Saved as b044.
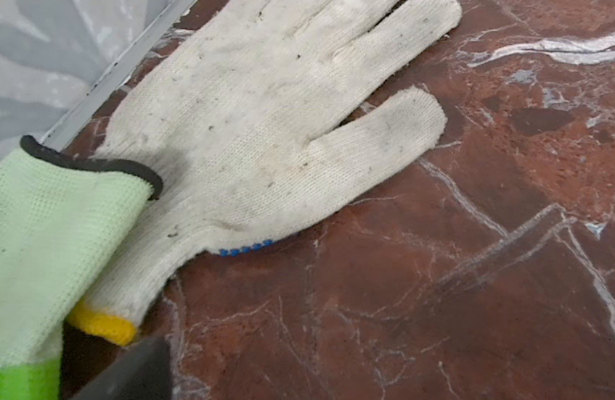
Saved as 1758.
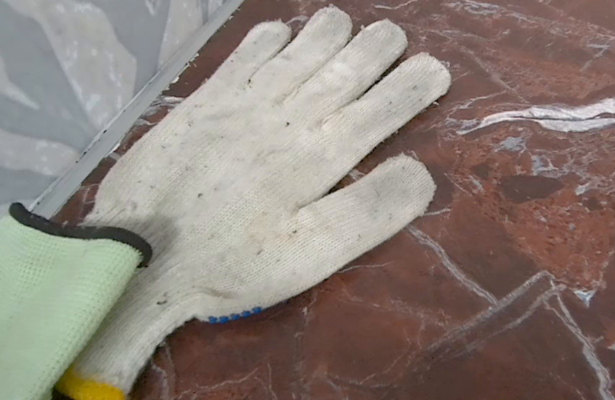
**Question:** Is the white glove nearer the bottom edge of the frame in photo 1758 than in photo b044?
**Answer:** Yes

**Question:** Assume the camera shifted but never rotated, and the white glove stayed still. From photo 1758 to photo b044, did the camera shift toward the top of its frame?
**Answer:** No

